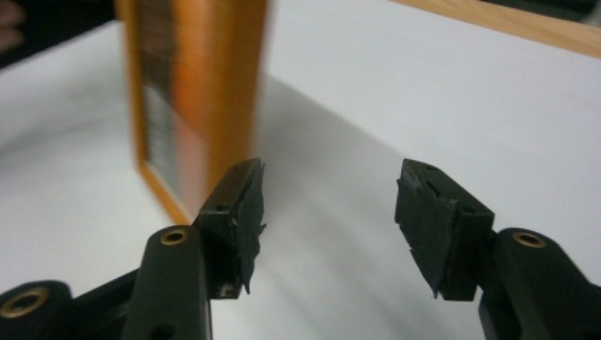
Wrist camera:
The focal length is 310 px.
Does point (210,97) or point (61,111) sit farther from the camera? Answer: point (61,111)
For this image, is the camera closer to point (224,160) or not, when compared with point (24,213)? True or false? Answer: true
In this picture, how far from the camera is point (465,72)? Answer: 27.9 cm
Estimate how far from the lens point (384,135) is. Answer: 24.7 cm
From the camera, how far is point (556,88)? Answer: 25.0 cm
